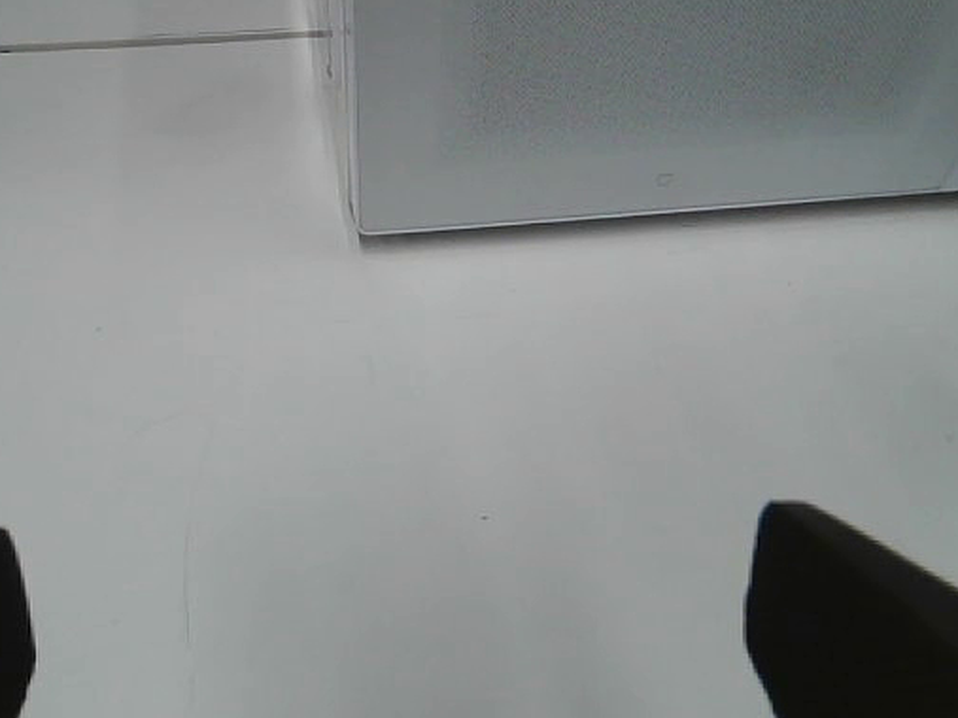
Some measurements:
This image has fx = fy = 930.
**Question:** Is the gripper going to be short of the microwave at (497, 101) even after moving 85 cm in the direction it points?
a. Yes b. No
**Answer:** b

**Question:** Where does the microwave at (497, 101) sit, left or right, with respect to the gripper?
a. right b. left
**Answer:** a

